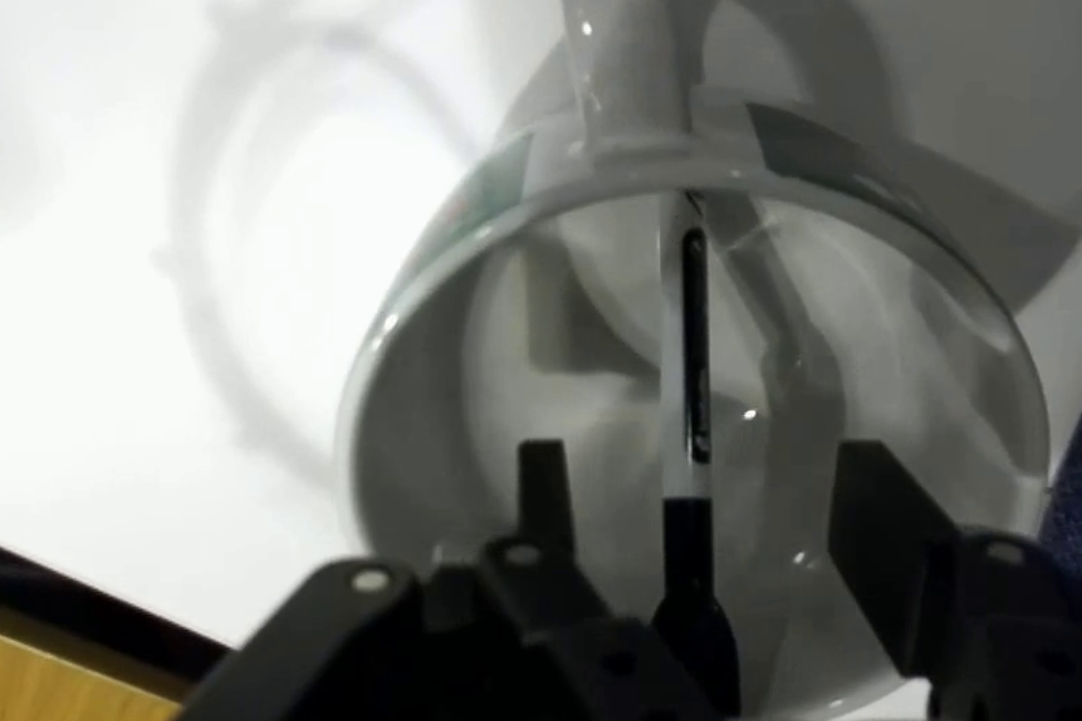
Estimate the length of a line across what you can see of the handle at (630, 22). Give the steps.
Physical size ≈ 1.7 cm
Edges: (565, 30), (673, 18)
Apparent size = √((673 − 565)² + (30 − 18)²) = 109 px
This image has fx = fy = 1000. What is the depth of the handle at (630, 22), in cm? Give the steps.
Depth = focal length × physical size / apparent size = 1000 × 1.7 / 109 = 15.6 cm
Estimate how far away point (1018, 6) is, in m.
0.21
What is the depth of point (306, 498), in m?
0.29
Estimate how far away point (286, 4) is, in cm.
21.8
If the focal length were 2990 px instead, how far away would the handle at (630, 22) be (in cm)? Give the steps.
Depth = focal length × physical size / apparent size = 2990 × 1.7 / 109 = 46.6 cm
